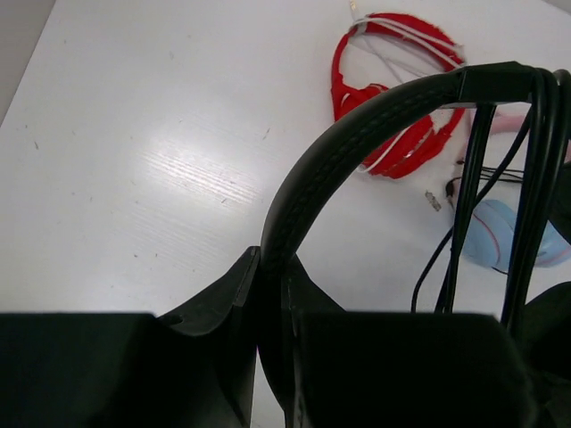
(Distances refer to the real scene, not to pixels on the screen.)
How far are the spot at pixel x=52, y=117 and the spot at pixel x=230, y=114 from each other?
Answer:
approximately 22 cm
How far are the spot at pixel x=315, y=232 and the spot at pixel x=381, y=20 from each other?
Answer:
approximately 28 cm
How far are the spot at pixel x=300, y=192 and the spot at pixel x=83, y=55 from each other?
Answer:
approximately 46 cm
At what distance from the camera does the spot at pixel x=300, y=192 appear?
Answer:
approximately 11 cm
Judge whether the spot at pixel x=83, y=55 lies more than 20 cm away from the camera. Return a boolean.
Answer:
true
Is the spot at pixel x=529, y=214 farther from the camera than the spot at pixel x=315, y=232? Return a boolean.
Answer:
false
Report the depth value at the spot at pixel x=230, y=114.
Answer:
approximately 45 cm
Estimate how far from the lens the spot at pixel x=52, y=117 is.
Answer:
approximately 43 cm
